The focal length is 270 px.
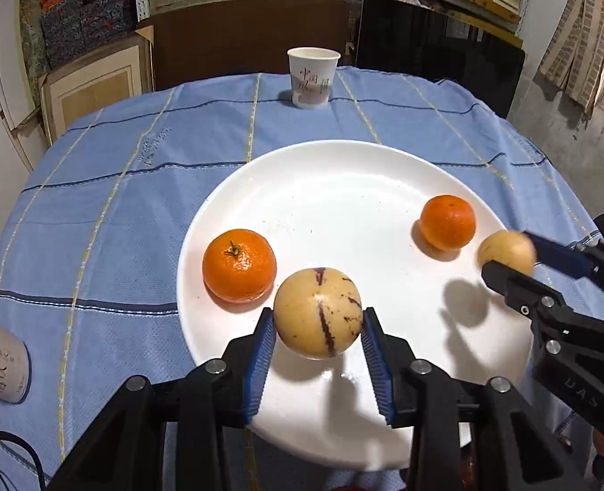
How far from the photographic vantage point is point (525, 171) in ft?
1.02

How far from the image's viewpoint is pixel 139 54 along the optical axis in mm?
757

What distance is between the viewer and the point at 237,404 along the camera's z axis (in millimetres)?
63

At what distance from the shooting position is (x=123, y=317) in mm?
168

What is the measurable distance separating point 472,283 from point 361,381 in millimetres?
122

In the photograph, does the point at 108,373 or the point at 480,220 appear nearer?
the point at 108,373

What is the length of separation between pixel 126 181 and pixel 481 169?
17.53 inches

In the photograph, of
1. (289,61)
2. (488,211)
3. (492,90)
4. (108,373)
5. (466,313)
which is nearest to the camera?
(108,373)

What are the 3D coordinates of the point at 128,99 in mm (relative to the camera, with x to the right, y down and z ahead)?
(-348, -288, 401)

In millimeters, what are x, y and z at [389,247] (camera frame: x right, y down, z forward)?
(70, 1, 210)

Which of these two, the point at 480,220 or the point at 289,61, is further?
the point at 289,61

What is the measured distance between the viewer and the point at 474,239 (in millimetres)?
205

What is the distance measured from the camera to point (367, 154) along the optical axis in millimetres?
243

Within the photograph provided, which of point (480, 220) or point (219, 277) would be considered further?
point (480, 220)

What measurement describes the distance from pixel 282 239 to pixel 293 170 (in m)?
0.07

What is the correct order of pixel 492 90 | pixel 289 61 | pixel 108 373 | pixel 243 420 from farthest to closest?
pixel 492 90
pixel 289 61
pixel 108 373
pixel 243 420

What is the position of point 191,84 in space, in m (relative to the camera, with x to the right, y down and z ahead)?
(-0.209, -0.297, 0.410)

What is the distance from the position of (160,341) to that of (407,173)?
9.94 inches

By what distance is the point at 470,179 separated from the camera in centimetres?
28.6

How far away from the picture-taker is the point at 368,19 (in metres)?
0.80

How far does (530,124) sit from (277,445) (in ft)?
6.04

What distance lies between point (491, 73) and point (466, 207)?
147.8 centimetres

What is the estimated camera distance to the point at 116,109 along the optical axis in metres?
0.38
